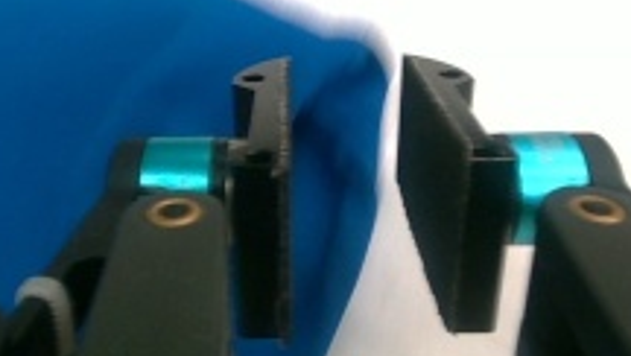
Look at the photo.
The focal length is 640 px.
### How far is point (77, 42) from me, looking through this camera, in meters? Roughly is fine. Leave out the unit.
0.17

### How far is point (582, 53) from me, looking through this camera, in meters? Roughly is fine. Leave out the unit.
0.18

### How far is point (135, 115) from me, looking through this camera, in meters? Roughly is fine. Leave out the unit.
0.16

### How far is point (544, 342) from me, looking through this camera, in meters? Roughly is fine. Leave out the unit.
0.07

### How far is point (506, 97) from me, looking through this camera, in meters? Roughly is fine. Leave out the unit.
0.17

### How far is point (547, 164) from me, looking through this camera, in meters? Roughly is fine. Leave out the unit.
0.08

